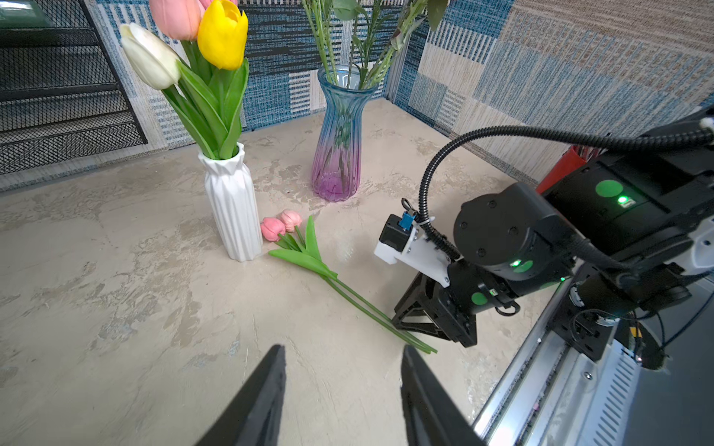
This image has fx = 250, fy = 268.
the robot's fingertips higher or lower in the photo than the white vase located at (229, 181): lower
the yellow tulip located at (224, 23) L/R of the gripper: left
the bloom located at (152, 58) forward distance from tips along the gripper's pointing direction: 15.1 centimetres
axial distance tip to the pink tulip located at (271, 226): 30.4 centimetres
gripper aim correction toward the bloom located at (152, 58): left: 14.2 centimetres; up: 10.3 centimetres
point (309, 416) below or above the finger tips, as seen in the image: below
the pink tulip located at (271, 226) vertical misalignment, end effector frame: down: 11.6 centimetres
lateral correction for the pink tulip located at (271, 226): left
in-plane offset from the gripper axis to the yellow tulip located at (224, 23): left: 8.3 centimetres; up: 12.1 centimetres
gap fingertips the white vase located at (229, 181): 26.8 centimetres
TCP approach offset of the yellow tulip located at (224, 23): 14.6 centimetres
